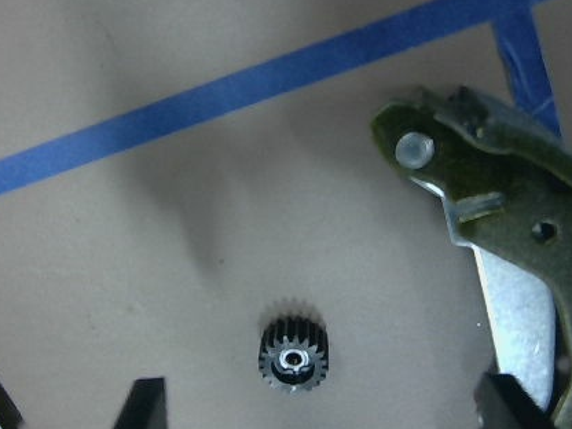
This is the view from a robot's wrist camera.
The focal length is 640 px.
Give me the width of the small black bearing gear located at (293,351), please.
0.8 inches

